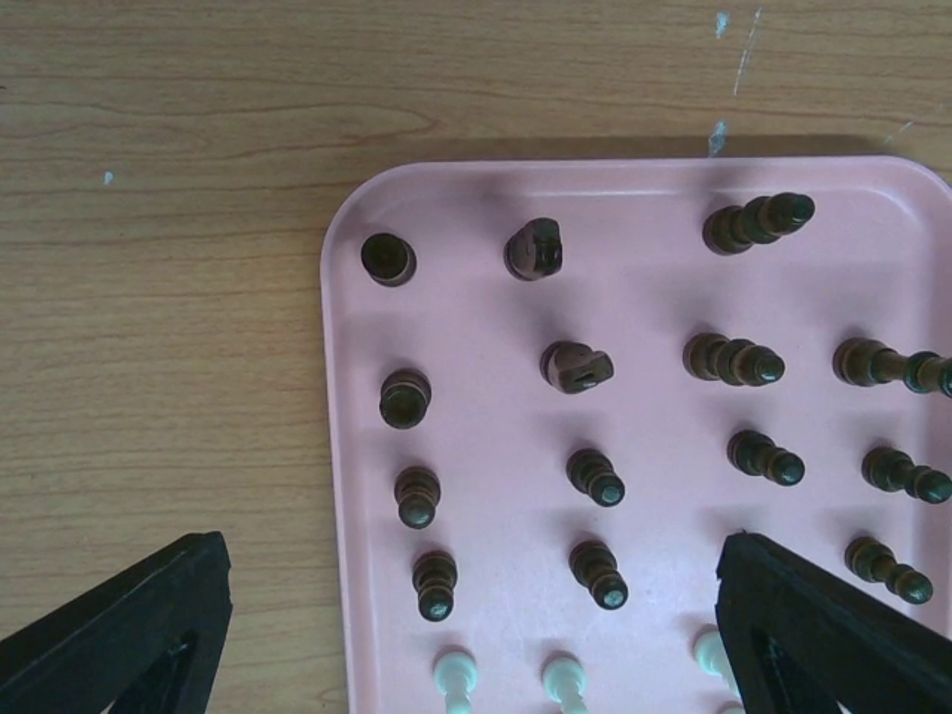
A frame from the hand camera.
[request] Tell me how far the end effector's fingertips are from the pink tray at (345,446). (Unit: cm) A rough figure will do. Write numbers in words.
[reply] eleven centimetres
